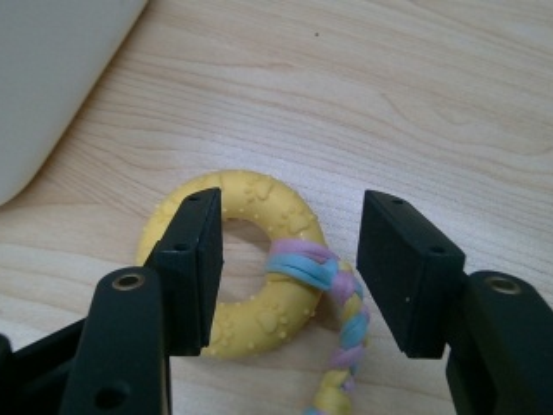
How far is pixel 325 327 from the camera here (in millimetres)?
141

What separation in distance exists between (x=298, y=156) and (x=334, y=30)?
72mm

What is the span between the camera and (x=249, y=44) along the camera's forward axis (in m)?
0.185

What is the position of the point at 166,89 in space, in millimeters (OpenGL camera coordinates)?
(-52, 56, -176)

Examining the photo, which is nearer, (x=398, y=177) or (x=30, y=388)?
(x=30, y=388)

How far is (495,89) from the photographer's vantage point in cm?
17.6

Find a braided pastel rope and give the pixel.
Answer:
(355,331)

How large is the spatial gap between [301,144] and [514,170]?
0.297 ft

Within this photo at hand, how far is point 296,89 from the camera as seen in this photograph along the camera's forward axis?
17.6 centimetres

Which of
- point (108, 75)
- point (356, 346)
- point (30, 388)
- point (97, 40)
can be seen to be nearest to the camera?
point (30, 388)

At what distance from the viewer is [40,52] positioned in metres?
0.130

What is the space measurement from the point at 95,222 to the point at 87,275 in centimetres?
2.2

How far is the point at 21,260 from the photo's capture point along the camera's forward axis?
0.490 ft

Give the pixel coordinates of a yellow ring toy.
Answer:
(258, 260)

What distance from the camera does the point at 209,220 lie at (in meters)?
0.088

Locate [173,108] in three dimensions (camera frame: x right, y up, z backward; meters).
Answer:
(-0.048, 0.046, -0.173)

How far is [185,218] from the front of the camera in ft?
0.283

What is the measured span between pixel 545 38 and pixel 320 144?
0.407 ft

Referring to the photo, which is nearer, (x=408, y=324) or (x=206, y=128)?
(x=408, y=324)
